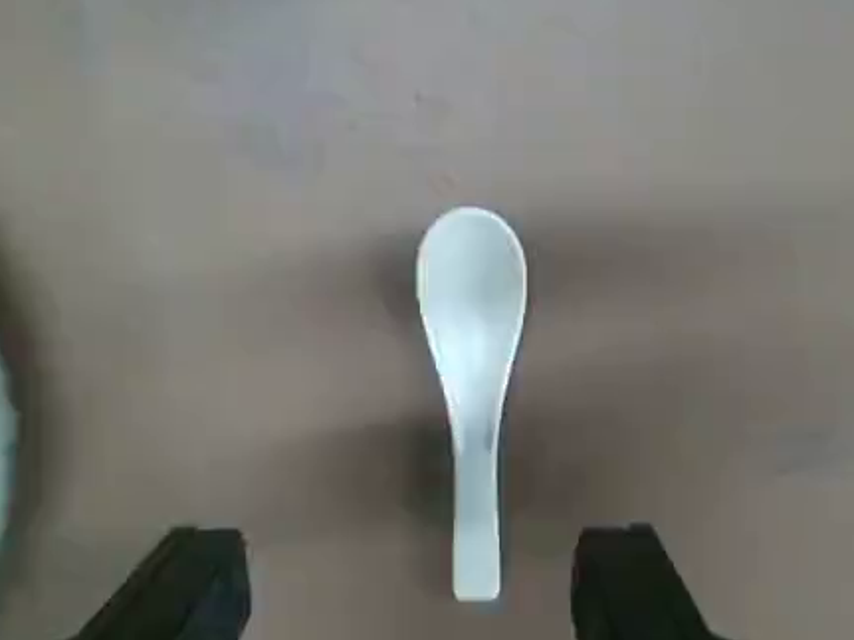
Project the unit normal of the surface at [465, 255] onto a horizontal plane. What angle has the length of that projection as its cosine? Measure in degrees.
83 degrees
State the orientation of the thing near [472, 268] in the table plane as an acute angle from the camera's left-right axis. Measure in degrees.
89 degrees
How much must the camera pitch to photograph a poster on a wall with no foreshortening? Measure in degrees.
78 degrees
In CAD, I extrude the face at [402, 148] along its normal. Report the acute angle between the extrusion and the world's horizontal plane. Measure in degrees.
90 degrees
